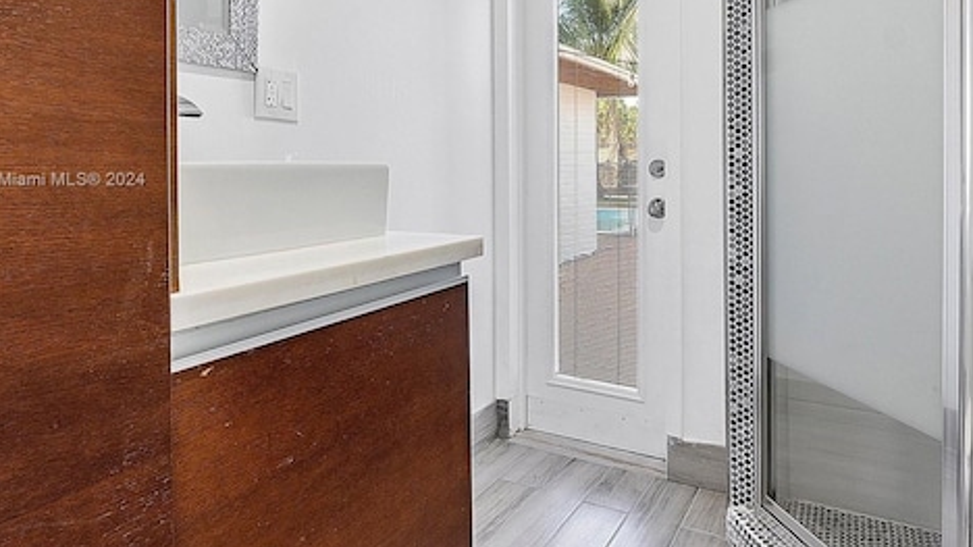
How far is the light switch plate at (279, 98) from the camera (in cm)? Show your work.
Edge pixels: (276, 68), (276, 121)
Real span ≈ 13.2 cm
Span in the image = 121 - 68 = 53 px
Focal length ≈ 700 px
Depth = focal length × real span / span in the image = 700 × 13.2 / 53 = 174.3 cm
